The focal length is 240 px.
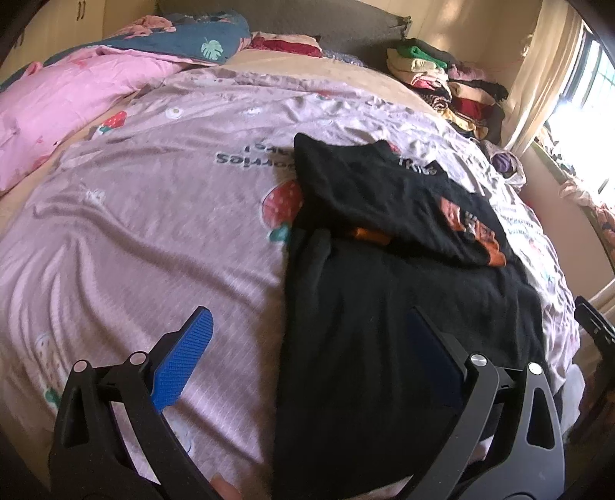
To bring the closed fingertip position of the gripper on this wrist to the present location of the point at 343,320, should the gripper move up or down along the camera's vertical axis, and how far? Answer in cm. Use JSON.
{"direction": "down", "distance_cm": 2.1}

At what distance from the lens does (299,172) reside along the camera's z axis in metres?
0.275

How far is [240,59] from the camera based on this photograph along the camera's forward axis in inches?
32.06

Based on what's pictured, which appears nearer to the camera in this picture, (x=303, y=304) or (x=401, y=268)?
(x=303, y=304)

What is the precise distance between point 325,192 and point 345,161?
97 mm

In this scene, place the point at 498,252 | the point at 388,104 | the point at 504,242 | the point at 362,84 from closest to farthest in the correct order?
1. the point at 498,252
2. the point at 504,242
3. the point at 388,104
4. the point at 362,84

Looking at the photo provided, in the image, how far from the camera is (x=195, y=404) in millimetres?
120

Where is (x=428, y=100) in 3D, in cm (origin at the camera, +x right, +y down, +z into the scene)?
(84.2, -100.0, 125.2)

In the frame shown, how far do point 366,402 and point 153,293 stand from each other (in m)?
0.183

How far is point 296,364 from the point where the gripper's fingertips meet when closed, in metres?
0.048

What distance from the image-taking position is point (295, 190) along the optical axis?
0.906ft

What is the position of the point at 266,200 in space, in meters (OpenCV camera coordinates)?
(-0.044, -0.049, 0.253)

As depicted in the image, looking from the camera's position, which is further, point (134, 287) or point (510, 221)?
point (510, 221)

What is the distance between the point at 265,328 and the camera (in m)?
0.162

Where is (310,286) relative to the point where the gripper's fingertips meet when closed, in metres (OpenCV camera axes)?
(0.003, -0.003, 0.047)

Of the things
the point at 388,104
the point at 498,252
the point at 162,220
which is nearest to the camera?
the point at 162,220

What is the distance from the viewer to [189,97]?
0.379 meters

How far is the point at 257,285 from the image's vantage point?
17.7cm

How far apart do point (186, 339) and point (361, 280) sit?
0.492ft

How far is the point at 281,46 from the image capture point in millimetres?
1143

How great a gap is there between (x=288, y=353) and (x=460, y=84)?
1984mm

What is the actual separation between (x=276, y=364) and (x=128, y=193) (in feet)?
0.797

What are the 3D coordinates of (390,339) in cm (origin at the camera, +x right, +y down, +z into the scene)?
(6.8, 7.6, 17.3)

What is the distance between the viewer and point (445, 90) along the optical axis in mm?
1210

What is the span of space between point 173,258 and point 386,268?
0.634 feet

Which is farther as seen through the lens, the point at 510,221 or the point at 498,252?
the point at 510,221

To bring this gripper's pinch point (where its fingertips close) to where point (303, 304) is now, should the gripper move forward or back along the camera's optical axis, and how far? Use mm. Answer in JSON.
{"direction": "forward", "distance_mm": 36}
